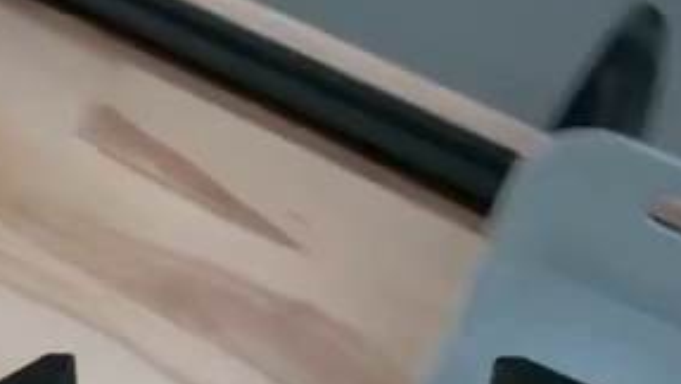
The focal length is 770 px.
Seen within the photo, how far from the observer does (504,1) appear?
51.96 inches

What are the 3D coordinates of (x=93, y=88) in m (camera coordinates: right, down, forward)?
(-0.105, -0.044, 0.320)

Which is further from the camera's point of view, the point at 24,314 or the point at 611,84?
the point at 611,84

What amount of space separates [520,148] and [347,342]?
99 mm

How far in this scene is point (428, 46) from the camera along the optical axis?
1270 mm

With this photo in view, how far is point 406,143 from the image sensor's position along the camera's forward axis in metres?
0.305

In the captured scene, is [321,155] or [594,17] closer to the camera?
[321,155]

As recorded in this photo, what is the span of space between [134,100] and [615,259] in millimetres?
193

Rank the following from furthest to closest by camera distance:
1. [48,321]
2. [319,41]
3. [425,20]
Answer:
[425,20]
[319,41]
[48,321]

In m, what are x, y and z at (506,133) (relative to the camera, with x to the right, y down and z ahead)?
(0.062, -0.022, 0.313)

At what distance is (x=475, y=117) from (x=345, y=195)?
0.059 metres

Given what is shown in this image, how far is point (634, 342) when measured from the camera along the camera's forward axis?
288mm

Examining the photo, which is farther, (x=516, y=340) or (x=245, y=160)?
(x=245, y=160)

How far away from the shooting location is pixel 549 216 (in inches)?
10.42

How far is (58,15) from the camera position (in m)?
0.334

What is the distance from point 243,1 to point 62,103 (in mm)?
90

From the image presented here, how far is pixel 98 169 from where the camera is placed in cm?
30.4

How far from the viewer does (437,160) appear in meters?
0.303

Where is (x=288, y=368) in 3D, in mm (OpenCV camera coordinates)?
(-19, 64, 276)

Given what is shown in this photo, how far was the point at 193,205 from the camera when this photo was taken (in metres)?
0.301

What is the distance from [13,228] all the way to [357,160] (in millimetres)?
140

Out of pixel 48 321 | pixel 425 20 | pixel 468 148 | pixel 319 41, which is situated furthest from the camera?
pixel 425 20

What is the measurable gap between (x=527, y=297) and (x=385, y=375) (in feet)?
0.196
